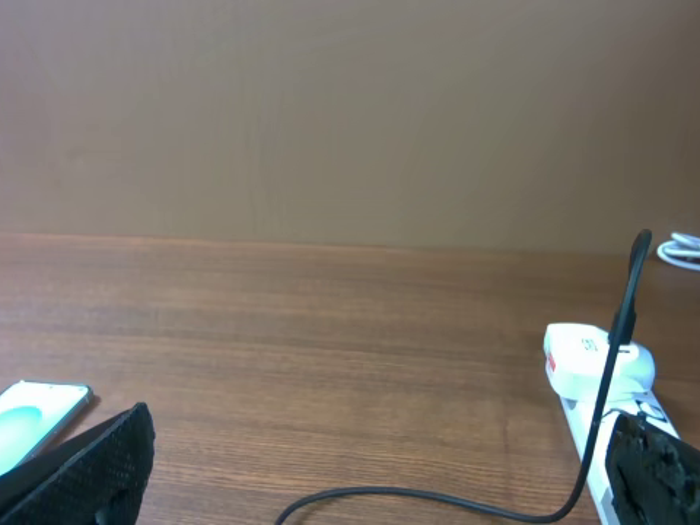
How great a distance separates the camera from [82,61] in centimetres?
59.1

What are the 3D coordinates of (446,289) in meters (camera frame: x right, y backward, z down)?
(0.110, -0.527, 0.030)

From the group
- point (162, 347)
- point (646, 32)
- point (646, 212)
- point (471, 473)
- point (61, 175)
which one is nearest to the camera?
point (471, 473)

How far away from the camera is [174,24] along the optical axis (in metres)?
0.554

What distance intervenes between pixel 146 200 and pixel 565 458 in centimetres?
58.9

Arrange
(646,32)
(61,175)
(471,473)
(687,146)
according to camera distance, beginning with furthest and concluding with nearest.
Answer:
(61,175)
(687,146)
(646,32)
(471,473)

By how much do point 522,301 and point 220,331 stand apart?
0.313 metres

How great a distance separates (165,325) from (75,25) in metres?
0.381

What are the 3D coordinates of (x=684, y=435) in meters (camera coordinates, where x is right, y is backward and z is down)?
(0.242, -0.324, 0.125)

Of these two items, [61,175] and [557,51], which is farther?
[61,175]

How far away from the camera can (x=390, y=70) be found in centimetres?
54.1

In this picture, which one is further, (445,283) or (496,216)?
(496,216)

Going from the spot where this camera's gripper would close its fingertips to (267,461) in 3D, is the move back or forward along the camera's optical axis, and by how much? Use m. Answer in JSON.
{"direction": "forward", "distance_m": 0.227}

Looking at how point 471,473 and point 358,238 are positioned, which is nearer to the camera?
point 471,473

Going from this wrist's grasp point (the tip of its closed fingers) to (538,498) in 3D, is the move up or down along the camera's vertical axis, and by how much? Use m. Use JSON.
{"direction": "down", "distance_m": 0.112}

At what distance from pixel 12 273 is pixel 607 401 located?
64.9cm

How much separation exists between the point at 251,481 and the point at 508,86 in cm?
47.5

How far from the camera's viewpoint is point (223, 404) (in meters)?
0.373

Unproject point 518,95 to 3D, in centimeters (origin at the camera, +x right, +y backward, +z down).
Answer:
(19.5, -53.1, -19.2)

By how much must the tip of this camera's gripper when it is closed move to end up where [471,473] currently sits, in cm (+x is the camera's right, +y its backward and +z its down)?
(7.4, -21.0, 10.4)

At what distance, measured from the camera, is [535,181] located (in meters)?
0.571

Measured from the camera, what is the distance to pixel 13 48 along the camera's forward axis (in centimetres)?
59.6

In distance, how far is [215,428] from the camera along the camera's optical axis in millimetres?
351

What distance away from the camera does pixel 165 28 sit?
21.99 inches

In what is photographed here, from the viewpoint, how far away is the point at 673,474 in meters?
0.071

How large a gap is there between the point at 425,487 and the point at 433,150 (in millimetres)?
397

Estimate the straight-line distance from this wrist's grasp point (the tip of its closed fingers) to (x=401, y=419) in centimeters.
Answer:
27.1
